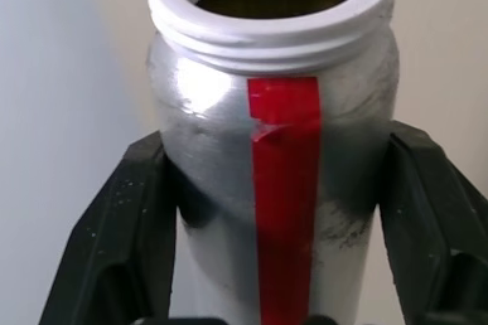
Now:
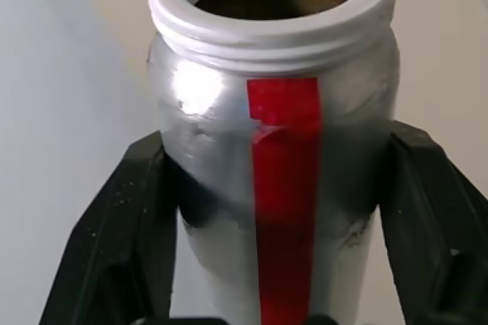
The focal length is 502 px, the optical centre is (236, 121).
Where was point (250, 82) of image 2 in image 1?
moved
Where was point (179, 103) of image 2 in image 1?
moved
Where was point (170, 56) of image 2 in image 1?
moved
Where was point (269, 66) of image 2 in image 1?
moved
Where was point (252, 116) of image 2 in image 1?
moved
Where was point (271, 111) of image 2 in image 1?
moved
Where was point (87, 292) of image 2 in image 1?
on the gripper
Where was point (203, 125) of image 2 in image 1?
moved
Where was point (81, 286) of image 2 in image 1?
on the gripper
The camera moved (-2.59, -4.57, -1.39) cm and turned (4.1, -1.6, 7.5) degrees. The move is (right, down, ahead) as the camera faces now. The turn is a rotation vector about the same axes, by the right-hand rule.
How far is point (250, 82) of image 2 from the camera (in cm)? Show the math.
Match in image 1: it moved, so can't triangulate
Depth ≈ 8.5 cm
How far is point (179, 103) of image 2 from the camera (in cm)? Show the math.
Match in image 1: it moved, so can't triangulate
Depth ≈ 9.2 cm
